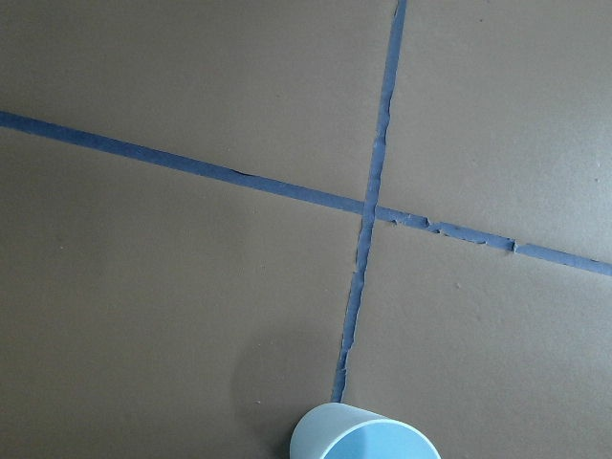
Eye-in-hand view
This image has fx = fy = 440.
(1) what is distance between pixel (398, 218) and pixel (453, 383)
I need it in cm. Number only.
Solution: 13.0
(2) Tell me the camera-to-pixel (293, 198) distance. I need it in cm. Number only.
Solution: 32.0
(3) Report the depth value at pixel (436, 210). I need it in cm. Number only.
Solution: 34.6
